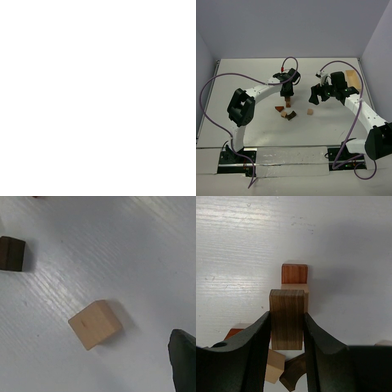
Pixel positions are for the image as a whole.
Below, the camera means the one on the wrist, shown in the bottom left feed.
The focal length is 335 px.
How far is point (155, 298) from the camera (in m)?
0.28
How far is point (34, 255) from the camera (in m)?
0.31
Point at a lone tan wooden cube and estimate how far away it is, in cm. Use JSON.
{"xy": [96, 324], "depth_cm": 26.8}
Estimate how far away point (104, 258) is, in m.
0.29
